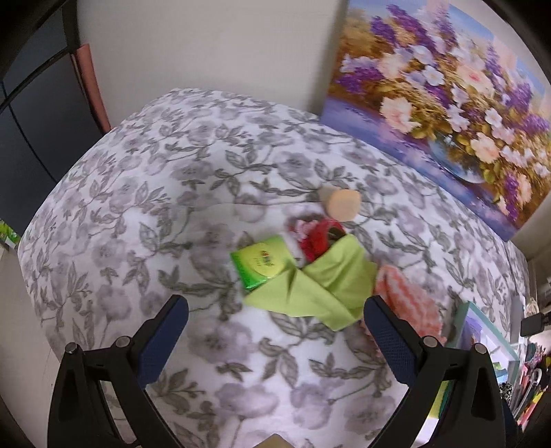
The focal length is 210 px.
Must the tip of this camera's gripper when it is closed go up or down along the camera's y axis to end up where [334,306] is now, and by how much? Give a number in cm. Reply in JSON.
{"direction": "down", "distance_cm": 3.7}

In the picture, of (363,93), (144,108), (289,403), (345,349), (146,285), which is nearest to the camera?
(289,403)

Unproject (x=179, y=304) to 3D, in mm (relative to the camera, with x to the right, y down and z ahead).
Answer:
(-49, 35, 97)

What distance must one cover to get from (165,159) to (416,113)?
0.480 metres

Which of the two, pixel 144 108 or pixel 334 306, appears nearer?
pixel 334 306

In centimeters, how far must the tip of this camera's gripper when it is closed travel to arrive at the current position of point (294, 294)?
8.8

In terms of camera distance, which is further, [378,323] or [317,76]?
[317,76]

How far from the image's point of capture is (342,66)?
292 millimetres

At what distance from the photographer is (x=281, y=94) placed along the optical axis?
44.0 centimetres

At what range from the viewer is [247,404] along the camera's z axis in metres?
0.172

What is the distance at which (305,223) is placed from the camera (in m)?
0.256

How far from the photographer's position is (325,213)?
0.280 m

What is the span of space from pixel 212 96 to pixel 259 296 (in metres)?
0.525

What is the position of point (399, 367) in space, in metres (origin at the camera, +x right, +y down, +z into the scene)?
(0.053, 0.055, 0.065)

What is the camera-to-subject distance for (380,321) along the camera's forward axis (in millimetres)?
88

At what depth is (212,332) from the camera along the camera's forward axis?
210 mm

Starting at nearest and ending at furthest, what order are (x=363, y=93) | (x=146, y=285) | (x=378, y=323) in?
1. (x=378, y=323)
2. (x=146, y=285)
3. (x=363, y=93)

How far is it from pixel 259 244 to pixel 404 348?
19.2cm

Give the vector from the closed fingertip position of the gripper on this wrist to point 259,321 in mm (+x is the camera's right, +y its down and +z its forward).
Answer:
(-16, 59, 89)

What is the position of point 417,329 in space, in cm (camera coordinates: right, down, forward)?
(15.7, 10.2, 17.6)

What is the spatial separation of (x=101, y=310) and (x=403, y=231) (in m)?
0.456

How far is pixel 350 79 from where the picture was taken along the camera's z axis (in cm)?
30.5

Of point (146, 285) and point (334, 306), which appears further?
point (146, 285)

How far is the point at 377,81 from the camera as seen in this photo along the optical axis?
28.0cm

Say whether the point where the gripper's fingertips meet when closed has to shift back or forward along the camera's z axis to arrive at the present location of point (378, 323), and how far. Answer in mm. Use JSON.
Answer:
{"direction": "back", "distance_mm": 41}

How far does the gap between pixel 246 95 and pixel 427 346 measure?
605 mm

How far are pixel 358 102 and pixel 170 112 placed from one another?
441mm
